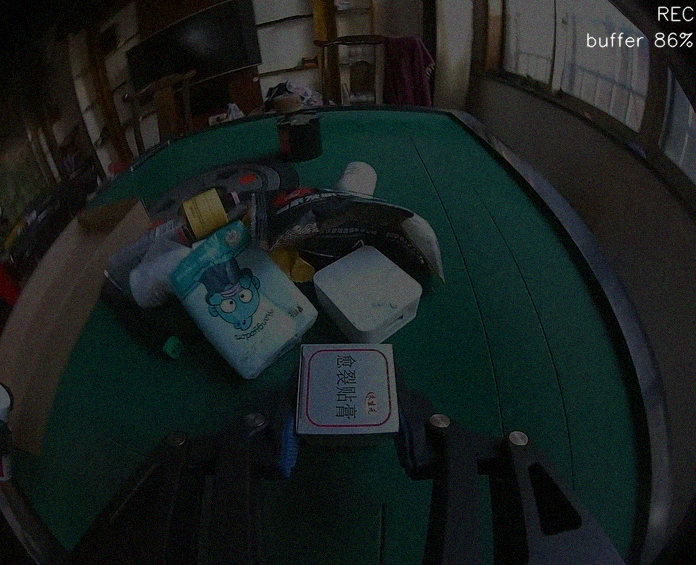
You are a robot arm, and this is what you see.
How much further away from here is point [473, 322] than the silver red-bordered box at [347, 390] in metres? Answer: 0.066 m
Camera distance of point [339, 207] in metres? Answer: 0.132 m
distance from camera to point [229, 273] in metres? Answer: 0.132 m
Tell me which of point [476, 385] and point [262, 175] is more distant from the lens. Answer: point [262, 175]
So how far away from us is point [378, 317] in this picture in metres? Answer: 0.132 m
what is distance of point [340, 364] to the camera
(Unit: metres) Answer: 0.094 m
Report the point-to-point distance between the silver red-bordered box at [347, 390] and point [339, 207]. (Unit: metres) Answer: 0.090 m
